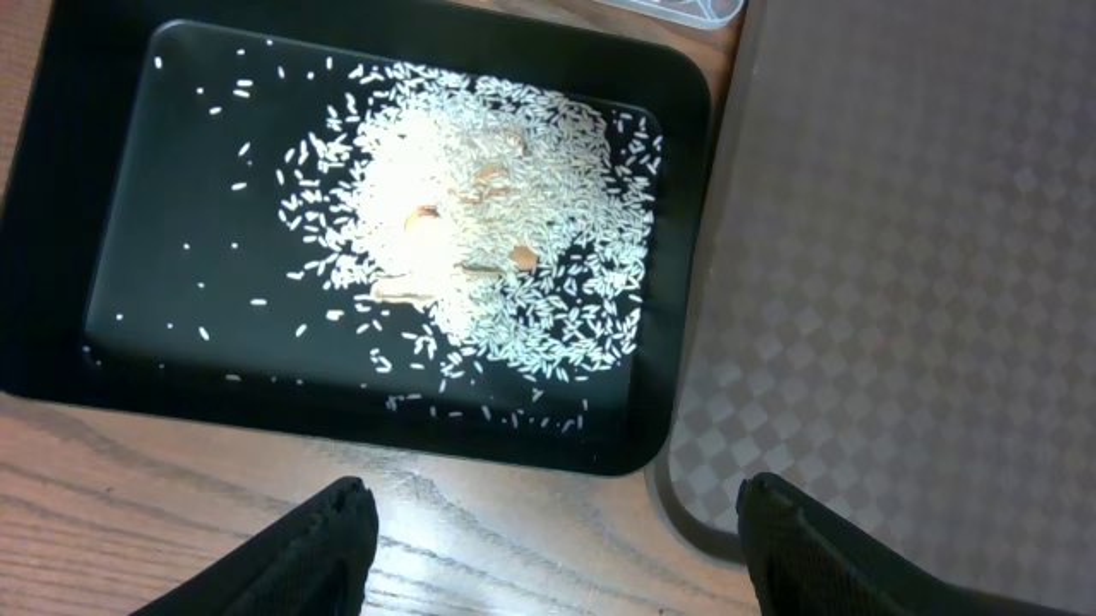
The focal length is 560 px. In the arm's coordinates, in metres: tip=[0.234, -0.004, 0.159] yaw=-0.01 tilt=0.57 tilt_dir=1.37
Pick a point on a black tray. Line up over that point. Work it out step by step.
Black tray: at (62, 367)
Spot straight below the gripper: (505, 417)
Error right in the image ~ -0.190 m
Error up in the image ~ 0.021 m
Image right, in the arm's axes = (cos(yaw), sin(yaw)) = (cos(-0.01), sin(-0.01)) = (1.000, -0.010)
Image up, in the arm's axes = (-sin(yaw), cos(yaw)) = (0.010, 1.000)
Move = error right * image right + error up * image up = -0.190 * (1.000, -0.010) + 0.021 * (0.010, 1.000) = (-0.190, 0.023) m
Target = tip + move = (0.234, -0.004) + (-0.190, 0.023) = (0.044, 0.019) m
Distance to move = sqrt((-0.190)**2 + 0.023**2) = 0.191 m
Lined up before moving (within 0.02 m)? 0.191 >= 0.02, so no
